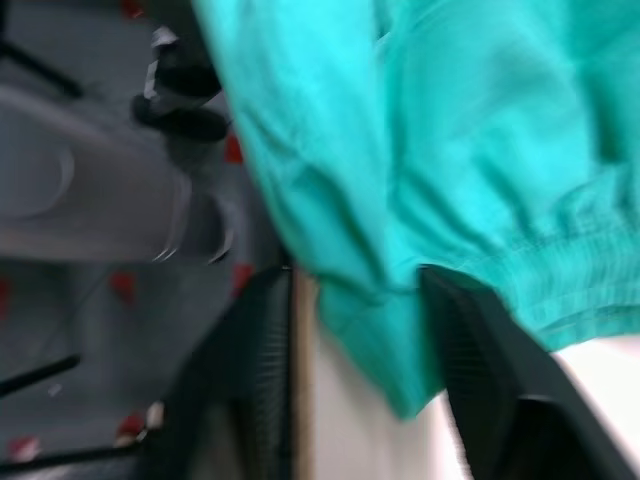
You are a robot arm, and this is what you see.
- In terms of distance from the camera, by what margin does the surface at 506,109 exceed the surface at 571,401, in inches?
= 1.7
- What's the camera depth reading for the surface at 381,438, in inches?
= 4.4
- Find the depth of the surface at 314,400. (in inches)
= 4.3
- What depth would a depth sensor at the camera report for the surface at 516,27, in inches?
= 3.9
- Find the real distance, not the image one, between the surface at 414,59 and the surface at 506,109. (in inches)
= 1.1
